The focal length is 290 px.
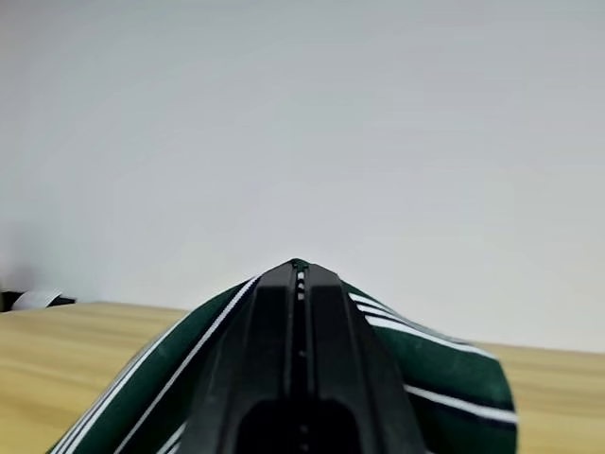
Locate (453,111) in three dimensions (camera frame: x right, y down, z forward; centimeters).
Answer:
(32.1, -28.6, 61.3)

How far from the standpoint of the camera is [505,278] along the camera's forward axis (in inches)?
24.69

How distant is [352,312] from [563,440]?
384 millimetres

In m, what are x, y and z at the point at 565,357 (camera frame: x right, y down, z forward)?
(0.509, 0.218, 0.549)

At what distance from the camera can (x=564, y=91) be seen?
55.3 cm

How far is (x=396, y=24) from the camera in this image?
615mm

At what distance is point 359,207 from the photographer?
0.697 metres

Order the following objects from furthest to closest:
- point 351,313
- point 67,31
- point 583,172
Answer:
point 67,31 → point 583,172 → point 351,313

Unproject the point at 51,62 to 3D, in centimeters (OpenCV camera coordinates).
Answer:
(-82.0, -59.5, 91.9)

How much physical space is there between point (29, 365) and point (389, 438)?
0.602m

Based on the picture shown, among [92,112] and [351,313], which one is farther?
[92,112]

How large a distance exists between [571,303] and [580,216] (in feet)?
0.591

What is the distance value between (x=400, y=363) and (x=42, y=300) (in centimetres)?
138.8

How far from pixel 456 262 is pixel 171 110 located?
84.5 centimetres

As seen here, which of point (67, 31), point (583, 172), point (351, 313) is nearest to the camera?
point (351, 313)

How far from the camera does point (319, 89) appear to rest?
0.683 metres

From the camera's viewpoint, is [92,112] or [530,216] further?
[92,112]

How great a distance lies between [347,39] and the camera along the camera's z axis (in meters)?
0.647

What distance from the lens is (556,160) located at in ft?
1.880

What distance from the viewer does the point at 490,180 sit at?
0.611 meters

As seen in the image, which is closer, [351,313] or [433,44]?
[351,313]

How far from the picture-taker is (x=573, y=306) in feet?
1.943

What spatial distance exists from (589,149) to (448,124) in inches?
10.52
